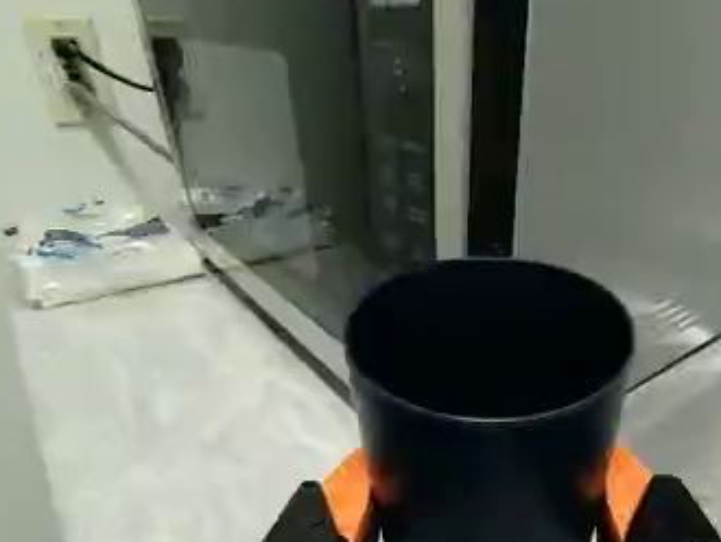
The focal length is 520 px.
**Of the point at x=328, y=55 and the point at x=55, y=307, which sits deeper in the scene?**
the point at x=55, y=307

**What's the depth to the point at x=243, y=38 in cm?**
about 39.9 cm

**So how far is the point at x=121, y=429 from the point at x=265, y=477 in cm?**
about 13.6 cm

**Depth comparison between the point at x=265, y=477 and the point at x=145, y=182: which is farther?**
the point at x=145, y=182

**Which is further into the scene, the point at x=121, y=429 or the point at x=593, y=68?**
the point at x=121, y=429

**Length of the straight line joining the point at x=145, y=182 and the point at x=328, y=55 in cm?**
about 57.0 cm

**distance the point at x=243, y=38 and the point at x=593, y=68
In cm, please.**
about 24.4 cm

